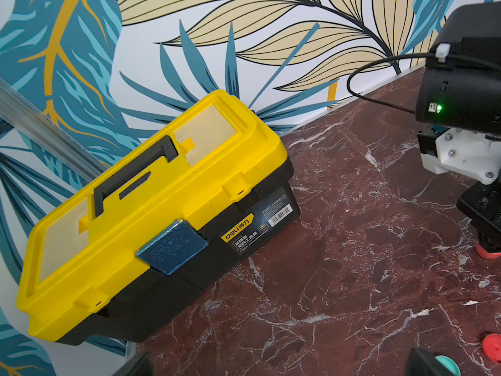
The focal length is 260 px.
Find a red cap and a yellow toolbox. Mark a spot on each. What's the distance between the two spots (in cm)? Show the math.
Red cap: pixel (500, 349), depth ≈ 26.3 cm
Yellow toolbox: pixel (182, 210), depth ≈ 30.2 cm
Gap across the image ≈ 36.4 cm
Depth gap = 30.2 - 26.3 = 3.9 cm
Distance = √(gap across the image² + depth gap²) = √(36.4² + 3.9²) = 36.6 cm
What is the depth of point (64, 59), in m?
0.417
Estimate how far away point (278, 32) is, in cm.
46.1
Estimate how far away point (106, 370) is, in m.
0.432
